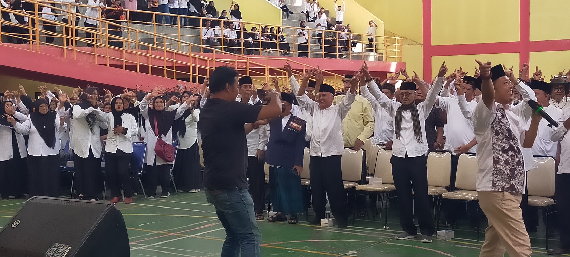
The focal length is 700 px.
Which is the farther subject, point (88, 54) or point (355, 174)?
point (88, 54)

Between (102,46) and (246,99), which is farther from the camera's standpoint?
(102,46)

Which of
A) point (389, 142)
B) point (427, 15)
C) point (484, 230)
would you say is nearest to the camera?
point (484, 230)

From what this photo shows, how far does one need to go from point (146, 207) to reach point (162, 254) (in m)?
3.58

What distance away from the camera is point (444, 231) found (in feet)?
25.8

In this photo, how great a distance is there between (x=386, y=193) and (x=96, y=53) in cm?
932

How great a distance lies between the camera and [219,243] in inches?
300

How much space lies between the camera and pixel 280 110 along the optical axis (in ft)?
15.3

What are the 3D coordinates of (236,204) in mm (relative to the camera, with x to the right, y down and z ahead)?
(-337, 525, 4828)

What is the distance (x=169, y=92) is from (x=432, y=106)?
717 centimetres

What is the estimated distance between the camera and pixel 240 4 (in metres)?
24.0

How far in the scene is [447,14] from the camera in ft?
85.0

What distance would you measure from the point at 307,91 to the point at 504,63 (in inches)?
666

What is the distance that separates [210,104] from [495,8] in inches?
865

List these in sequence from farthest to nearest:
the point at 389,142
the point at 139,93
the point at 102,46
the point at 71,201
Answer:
the point at 102,46 → the point at 139,93 → the point at 389,142 → the point at 71,201

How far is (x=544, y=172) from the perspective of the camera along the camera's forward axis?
7.66 meters

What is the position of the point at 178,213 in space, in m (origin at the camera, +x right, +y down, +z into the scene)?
(-1.50, 1.20, 9.82)

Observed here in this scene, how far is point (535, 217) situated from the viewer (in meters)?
8.11

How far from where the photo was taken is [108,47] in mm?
15954

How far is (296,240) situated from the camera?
7.86 metres

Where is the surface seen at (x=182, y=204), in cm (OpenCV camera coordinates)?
(-158, 117, 1079)

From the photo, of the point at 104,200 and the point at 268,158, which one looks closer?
the point at 268,158

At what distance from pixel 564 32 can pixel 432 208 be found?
57.8 feet
